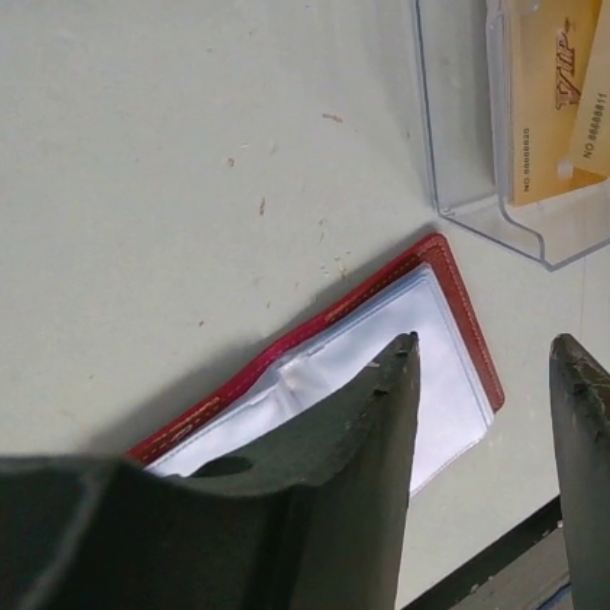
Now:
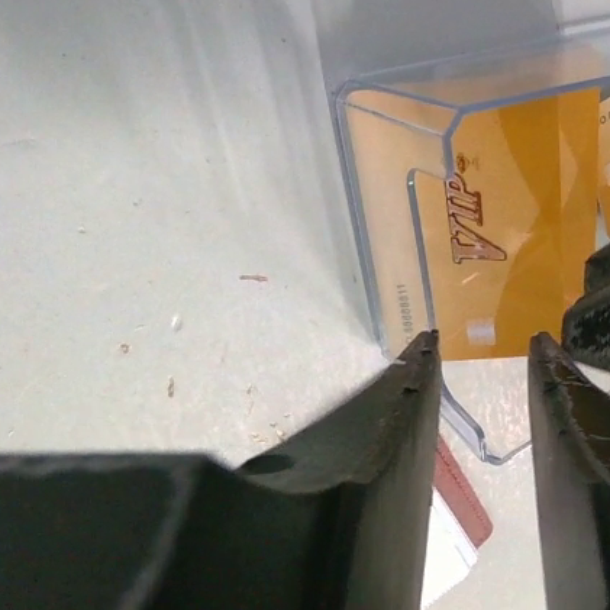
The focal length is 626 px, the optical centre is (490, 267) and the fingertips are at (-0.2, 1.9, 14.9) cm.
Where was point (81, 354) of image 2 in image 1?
[199, 161]
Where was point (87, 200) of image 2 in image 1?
[216, 23]
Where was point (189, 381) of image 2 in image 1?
[276, 203]
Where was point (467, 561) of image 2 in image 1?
[484, 419]
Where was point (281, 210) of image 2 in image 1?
[362, 61]
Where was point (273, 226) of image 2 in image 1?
[353, 74]
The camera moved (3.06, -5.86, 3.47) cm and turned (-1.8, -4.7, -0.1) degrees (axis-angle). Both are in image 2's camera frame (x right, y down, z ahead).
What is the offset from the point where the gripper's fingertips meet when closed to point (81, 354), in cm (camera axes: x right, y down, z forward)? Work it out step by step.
Same point in image 1: (199, 161)
Lens distortion: small
Without the rotation = (199, 161) rotated by (1.8, 4.7, 0.1) degrees = (258, 144)
Shift in y = 144 − 354 = -210 px
Pixels from centre = 144 − 267 = -123 px
Depth = (focal length × move down − pixels from centre × move ahead) ÷ shift = (626 × (-5.86) − (-123) × 3.47) ÷ (-210) = (-3668.36 − (-426.81)) ÷ (-210) = -3241.55 ÷ (-210) = 15.4 cm
Right of the camera ≈ -10.2 cm
Down from the camera ≈ 2.2 cm
From the fingertips = (right, down, depth) − fingertips = (-10.2, 2.2, 15.4) − (-0.2, 1.9, 14.9) = (-10.0, 0.3, 0.5) cm
Is that point where the fingertips would close? no
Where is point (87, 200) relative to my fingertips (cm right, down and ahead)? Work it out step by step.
Same point in image 1: (216, 23)
Lens distortion: small
Without the rotation = (216, 23) rotated by (1.8, 4.7, 0.1) degrees = (273, 8)
Shift in y = 8 − 200 = -192 px
Pixels from centre = 8 − 267 = -259 px
Depth = (focal length × move down − pixels from centre × move ahead) ÷ shift = (626 × (-5.86) − (-259) × 3.47) ÷ (-192) = (-3668.36 − (-898.73)) ÷ (-192) = -2769.63 ÷ (-192) = 14.4 cm
Right of the camera = (x − centre x) × depth ÷ focal length = (87 − 490) × 14.4 ÷ 626 = -9.3 cm
Down from the camera = (y − centre y) × depth ÷ focal length = (200 − 267) × 14.4 ÷ 626 = -1.5 cm
From the fingertips = (right, down, depth) − fingertips = (-9.3, -1.5, 14.4) − (-0.2, 1.9, 14.9) = (-9.1, -3.4, -0.5) cm
Is that point where the fingertips would close? no
